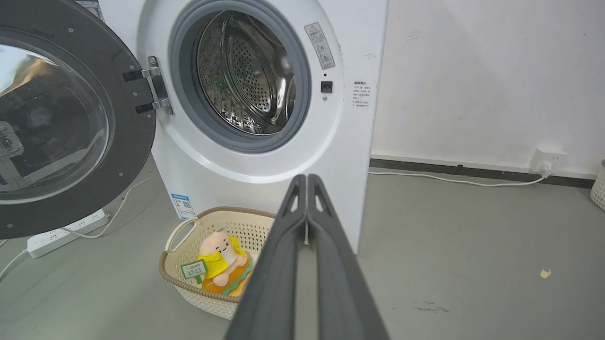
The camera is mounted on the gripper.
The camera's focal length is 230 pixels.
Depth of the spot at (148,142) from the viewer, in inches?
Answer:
22 in
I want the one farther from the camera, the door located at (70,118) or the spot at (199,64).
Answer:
the spot at (199,64)
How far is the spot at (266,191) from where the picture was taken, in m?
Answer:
0.61 m
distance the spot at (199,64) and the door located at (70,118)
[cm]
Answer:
30 cm
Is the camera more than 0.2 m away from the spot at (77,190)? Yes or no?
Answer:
yes
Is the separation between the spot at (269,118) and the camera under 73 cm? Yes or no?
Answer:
no
